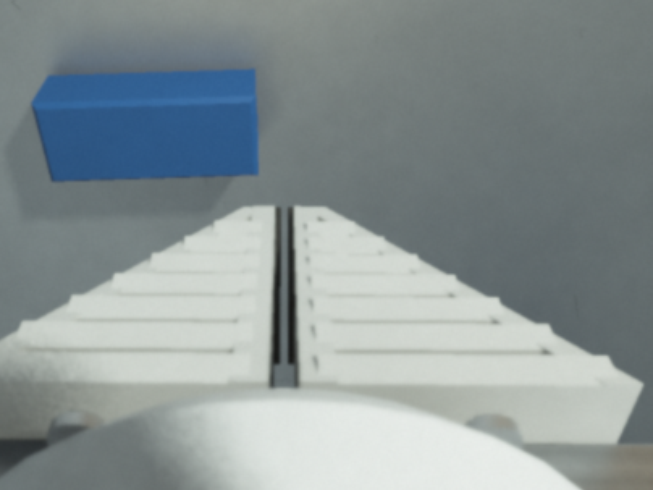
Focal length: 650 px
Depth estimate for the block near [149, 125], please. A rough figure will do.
148 mm
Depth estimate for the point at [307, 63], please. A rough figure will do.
160 mm
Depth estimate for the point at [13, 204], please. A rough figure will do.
179 mm
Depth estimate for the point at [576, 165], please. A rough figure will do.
187 mm
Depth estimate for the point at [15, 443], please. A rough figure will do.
63 mm
